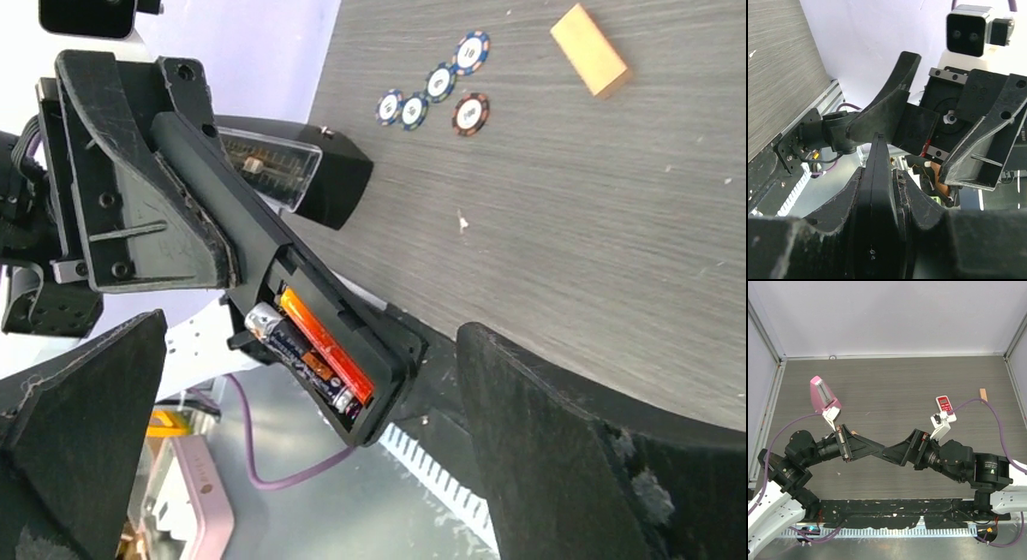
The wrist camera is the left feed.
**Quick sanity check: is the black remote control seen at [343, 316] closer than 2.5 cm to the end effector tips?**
Yep

